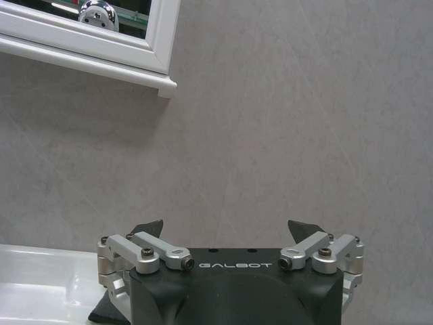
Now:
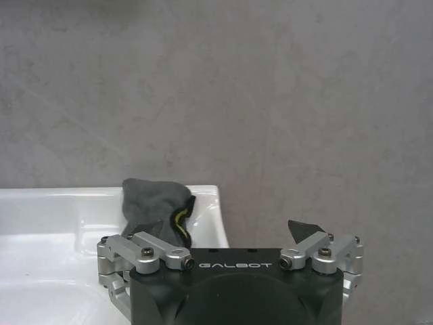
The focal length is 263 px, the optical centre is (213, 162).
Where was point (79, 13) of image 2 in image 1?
[112, 144]
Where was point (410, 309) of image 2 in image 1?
out of view
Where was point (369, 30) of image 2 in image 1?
[281, 175]
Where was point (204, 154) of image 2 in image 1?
[173, 240]
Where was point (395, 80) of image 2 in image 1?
[298, 205]
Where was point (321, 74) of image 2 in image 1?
[253, 196]
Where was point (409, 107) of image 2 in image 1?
[308, 223]
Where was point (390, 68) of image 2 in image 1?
[295, 197]
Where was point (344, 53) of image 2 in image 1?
[267, 186]
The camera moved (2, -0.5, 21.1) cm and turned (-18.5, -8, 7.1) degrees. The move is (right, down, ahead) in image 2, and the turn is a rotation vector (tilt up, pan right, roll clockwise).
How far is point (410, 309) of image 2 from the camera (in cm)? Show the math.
Match in image 1: out of view, so can't triangulate
Depth by eye ≈ 60.9 cm
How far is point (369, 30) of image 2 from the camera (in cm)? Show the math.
Match in image 1: (281, 175)
Lens distortion: small
Corrected for the turn = (281, 175) rotated by (18.5, 8, -7.1) degrees = (322, 75)
Disparity in x = 322 − 369 = -47 px
Pixels from centre = 322 − 213 = 109 px
Depth = (focal length × move right − pixels from centre × move ahead) / disparity = (263 × 2 − 109 × 21.1) / (-47) = (526 − 2299.9) / (-47) = -1773.9 / (-47) = 37.7 cm
